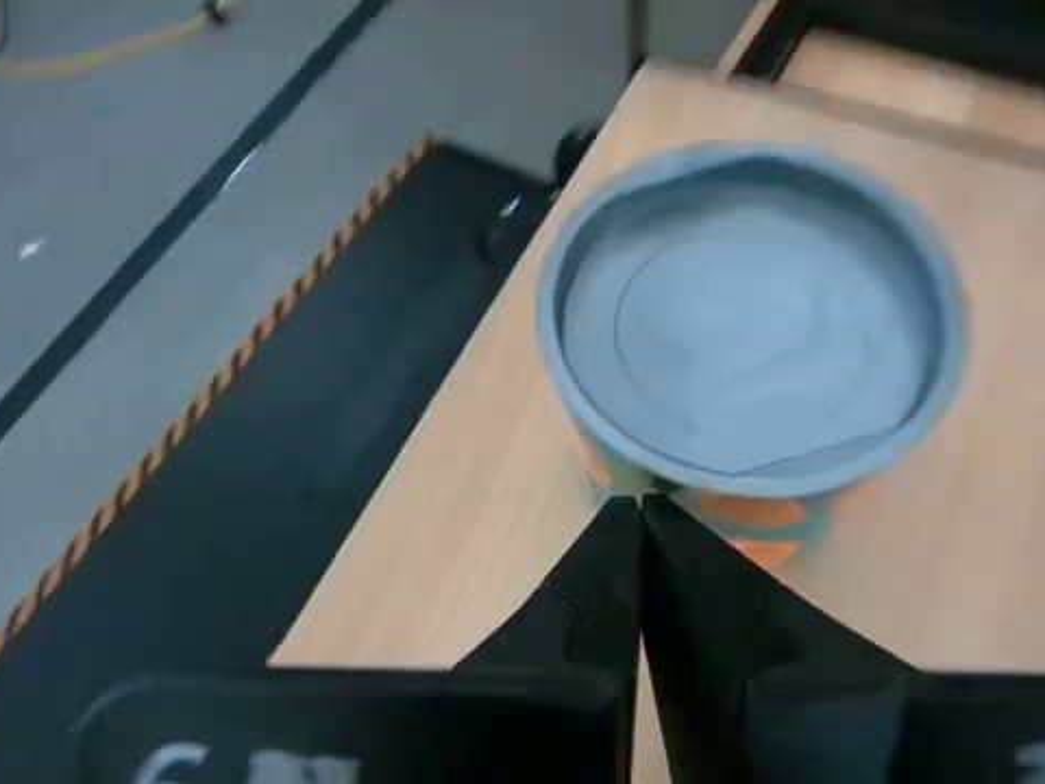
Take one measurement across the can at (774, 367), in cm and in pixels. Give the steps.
Real size ≈ 6.4 cm
Endpoints: (610, 183), (869, 474)
Apparent size = √((869 - 610)² + (474 - 183)²) = 390 px
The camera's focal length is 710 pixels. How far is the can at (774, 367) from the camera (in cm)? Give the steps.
Depth = focal length · real size / apparent size = 710 · 6.4 / 390 = 11.7 cm
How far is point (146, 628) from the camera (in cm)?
115.7
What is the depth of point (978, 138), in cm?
36.7
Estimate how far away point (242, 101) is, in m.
1.73
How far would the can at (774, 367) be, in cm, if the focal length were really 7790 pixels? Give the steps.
Depth = focal length · real size / apparent size = 7790 · 6.4 / 390 = 127.8 cm
